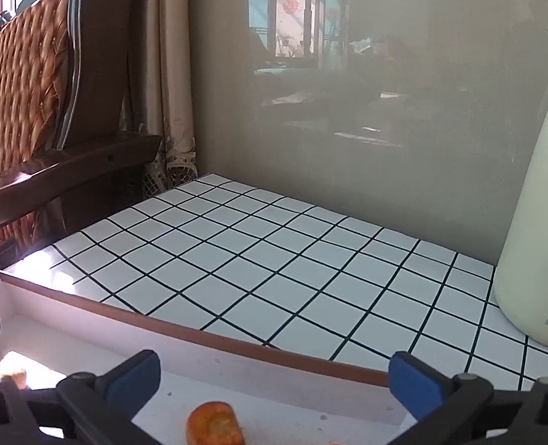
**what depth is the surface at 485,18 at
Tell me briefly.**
Somewhere near 0.314 m.

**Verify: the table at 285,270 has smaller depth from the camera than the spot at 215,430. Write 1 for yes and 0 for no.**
0

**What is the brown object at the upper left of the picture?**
A padded chair

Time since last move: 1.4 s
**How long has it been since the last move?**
1.4 seconds

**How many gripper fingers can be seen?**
There are two gripper fingers.

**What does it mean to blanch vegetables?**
Boil them briefly, then cool them quickly

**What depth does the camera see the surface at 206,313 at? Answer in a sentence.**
It's roughly 0.296 m from the lens.

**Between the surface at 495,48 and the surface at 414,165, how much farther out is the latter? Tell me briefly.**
By about 0.104 m.

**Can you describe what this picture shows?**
A gripper is over a white tray with a brown rim and an orange-brown lump in it, in front of a white surface with black grid lines, with a brown chair and a curtain at the left and a shiny grey panel behind.

